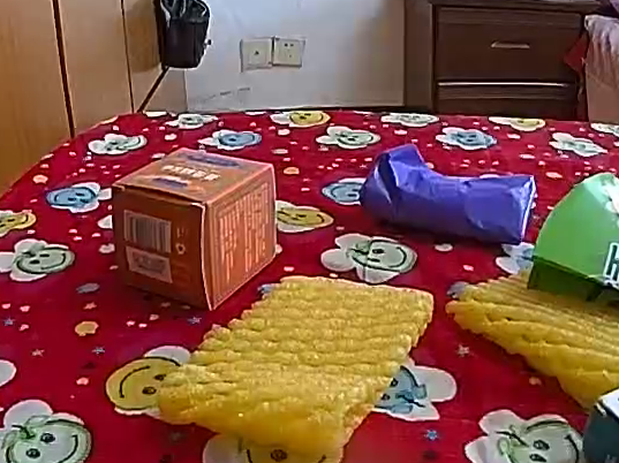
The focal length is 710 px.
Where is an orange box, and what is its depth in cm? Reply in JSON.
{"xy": [191, 221], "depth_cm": 24.5}
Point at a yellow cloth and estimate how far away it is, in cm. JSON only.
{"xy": [307, 362], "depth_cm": 20.9}
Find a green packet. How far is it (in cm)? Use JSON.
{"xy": [602, 248], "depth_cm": 23.1}
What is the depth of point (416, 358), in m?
0.235
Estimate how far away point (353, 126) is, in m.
0.455
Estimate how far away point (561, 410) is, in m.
0.207
